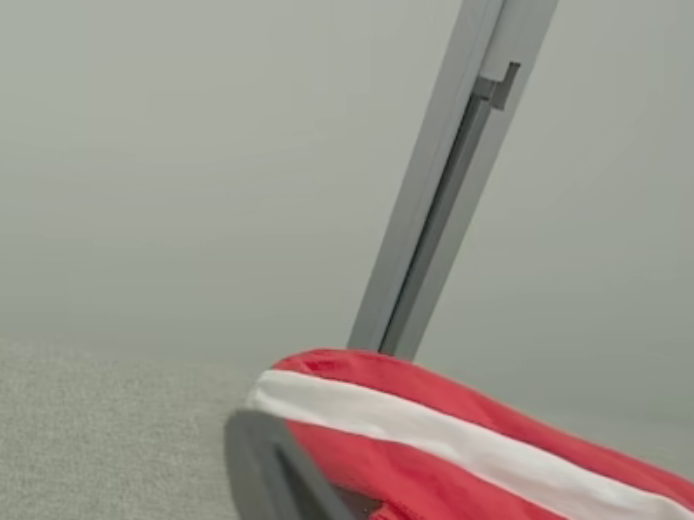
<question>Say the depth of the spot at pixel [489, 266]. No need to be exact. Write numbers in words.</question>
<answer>Thirty-one inches</answer>
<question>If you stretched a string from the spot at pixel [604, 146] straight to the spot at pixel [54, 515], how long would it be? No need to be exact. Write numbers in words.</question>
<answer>Twenty-three inches</answer>
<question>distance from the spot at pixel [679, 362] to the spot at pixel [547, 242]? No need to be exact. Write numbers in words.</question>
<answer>Seven inches</answer>
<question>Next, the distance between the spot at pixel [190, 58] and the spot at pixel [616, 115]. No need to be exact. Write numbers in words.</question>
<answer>Thirteen inches</answer>
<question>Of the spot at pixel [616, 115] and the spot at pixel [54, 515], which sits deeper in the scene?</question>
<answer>The spot at pixel [616, 115]</answer>
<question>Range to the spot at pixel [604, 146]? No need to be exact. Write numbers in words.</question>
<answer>Thirty inches</answer>
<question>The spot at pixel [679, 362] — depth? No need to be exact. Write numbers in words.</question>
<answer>Thirty-four inches</answer>
